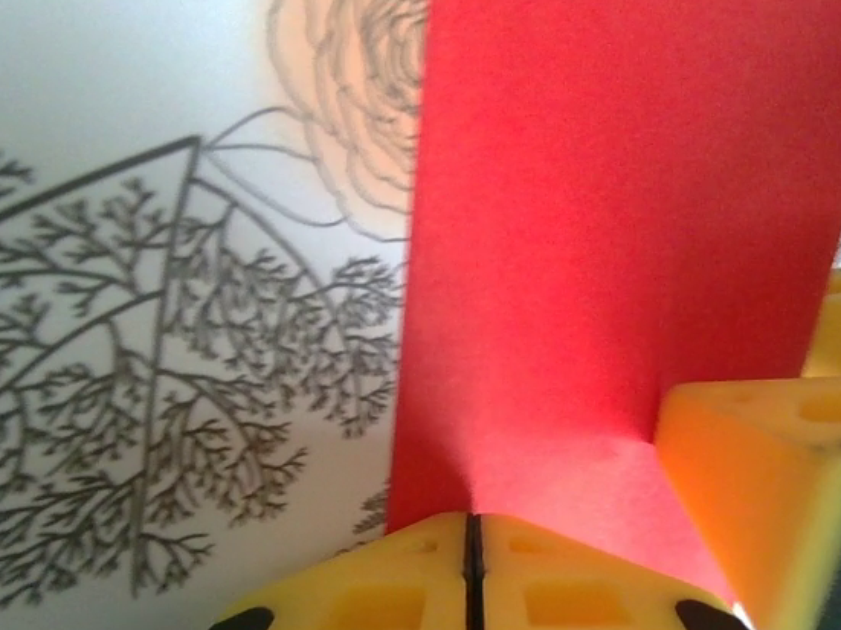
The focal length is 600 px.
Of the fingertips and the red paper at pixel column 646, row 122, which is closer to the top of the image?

the red paper at pixel column 646, row 122

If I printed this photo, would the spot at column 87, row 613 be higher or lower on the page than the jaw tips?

lower

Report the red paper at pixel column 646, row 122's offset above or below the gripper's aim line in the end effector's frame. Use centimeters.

6.0 cm up

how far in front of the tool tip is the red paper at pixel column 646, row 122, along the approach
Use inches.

about 1.0 in

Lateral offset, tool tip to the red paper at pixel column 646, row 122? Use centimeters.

2.6 cm to the right

